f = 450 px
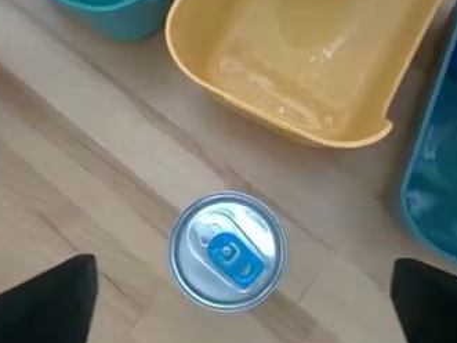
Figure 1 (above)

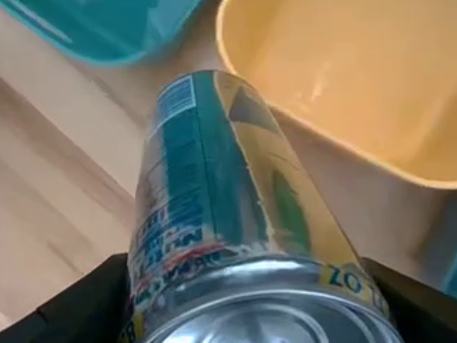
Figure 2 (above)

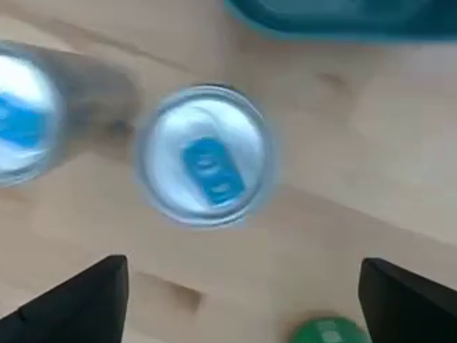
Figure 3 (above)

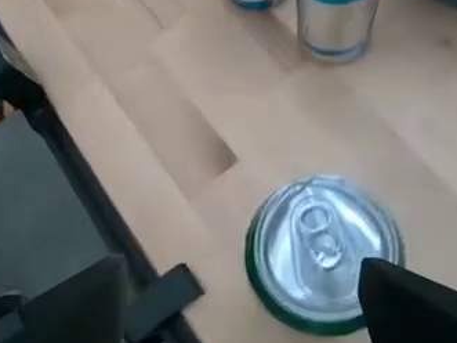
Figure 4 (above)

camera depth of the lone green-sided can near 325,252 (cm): 17
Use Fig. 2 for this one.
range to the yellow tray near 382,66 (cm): 29
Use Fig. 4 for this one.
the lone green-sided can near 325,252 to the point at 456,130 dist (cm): 18
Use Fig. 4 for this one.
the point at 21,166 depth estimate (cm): 122
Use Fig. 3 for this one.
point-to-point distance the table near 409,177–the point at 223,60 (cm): 14
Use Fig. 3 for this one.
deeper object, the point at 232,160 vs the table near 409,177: table near 409,177
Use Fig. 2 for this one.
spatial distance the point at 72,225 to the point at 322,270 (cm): 28
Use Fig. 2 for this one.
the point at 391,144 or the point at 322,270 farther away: point at 391,144
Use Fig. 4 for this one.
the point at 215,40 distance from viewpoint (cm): 36
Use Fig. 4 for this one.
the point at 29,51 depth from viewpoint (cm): 38
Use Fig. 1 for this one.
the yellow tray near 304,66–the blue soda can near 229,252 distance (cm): 19
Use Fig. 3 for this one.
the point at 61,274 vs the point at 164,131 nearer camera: point at 164,131
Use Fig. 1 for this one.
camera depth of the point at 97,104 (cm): 34
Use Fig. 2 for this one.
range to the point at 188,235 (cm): 8
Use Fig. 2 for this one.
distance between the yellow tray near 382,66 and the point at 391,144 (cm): 5
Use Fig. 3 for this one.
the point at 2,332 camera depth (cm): 6
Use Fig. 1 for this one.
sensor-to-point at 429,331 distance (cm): 9
